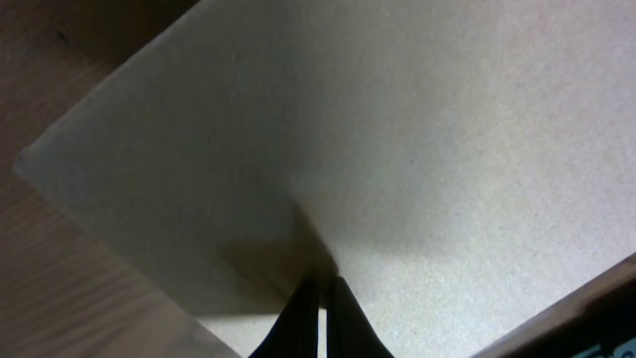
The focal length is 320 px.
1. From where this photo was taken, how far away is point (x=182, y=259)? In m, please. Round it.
0.09 metres.
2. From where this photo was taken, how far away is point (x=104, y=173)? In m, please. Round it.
0.07 metres.
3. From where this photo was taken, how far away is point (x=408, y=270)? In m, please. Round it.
0.10 metres.
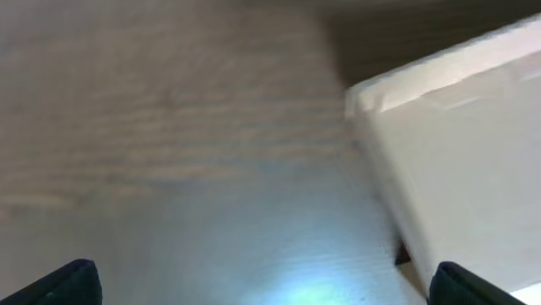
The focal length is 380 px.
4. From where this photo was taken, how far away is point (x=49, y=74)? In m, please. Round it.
0.32 metres.
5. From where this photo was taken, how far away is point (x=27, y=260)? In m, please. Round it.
0.33 metres.
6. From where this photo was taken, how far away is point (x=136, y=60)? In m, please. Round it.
0.32 metres.
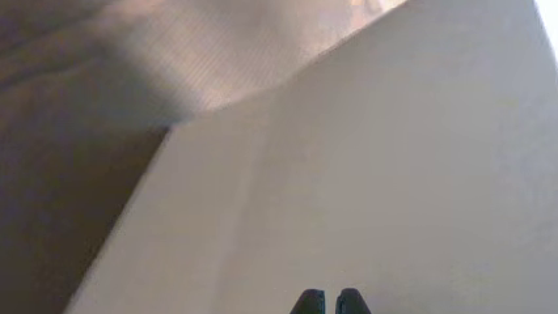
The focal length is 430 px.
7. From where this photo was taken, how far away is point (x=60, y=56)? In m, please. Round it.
0.26 metres.
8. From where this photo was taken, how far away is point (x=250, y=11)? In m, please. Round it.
0.44 metres.
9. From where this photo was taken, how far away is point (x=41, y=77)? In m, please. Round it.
0.25 metres.
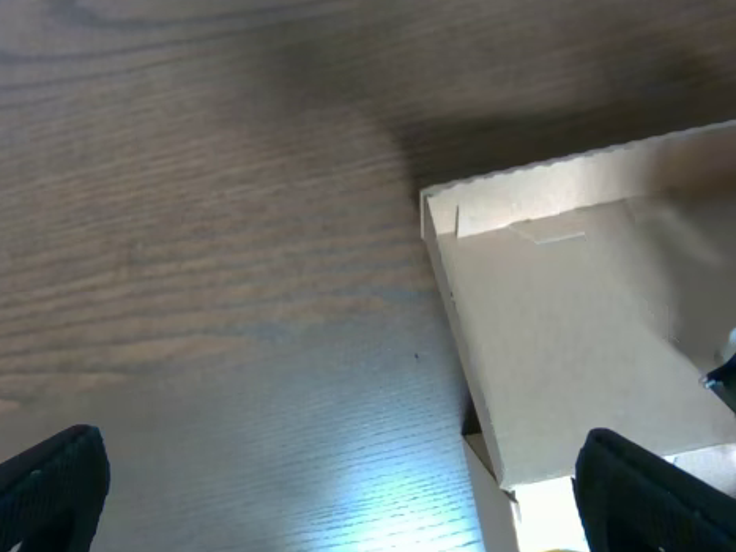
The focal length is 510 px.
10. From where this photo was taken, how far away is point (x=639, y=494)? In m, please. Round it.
0.08 metres.
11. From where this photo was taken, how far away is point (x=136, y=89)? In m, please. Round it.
0.33 metres.
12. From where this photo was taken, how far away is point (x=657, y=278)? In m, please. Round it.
0.28 metres.
